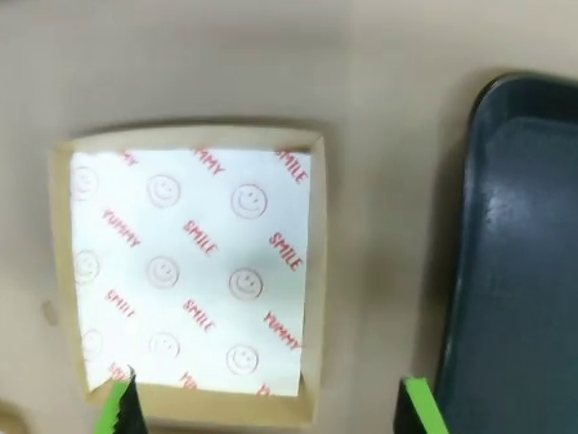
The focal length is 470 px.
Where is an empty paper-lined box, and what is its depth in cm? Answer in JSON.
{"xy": [188, 265], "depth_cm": 24.8}
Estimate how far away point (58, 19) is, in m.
0.22
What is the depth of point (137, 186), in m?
0.24
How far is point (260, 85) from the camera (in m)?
0.22
